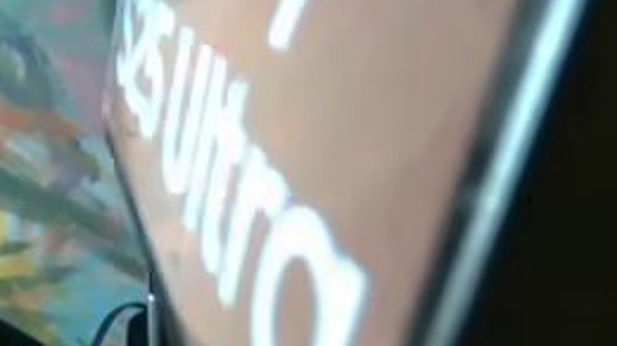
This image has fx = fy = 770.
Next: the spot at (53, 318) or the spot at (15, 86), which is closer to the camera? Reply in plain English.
The spot at (15, 86), by the look of it.

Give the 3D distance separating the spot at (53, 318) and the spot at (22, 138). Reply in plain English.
Somewhere around 0.426 m.

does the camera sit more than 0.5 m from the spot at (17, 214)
Yes.

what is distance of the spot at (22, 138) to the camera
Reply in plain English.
Roughly 0.992 m from the viewpoint.

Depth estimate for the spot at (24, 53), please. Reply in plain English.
Estimated at 0.896 m.

